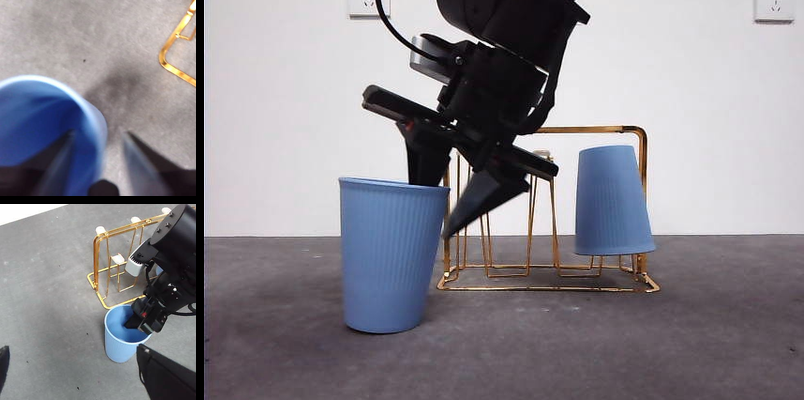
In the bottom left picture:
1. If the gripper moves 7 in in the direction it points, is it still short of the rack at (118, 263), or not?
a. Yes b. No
a.
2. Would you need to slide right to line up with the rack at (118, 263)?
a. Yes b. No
a.
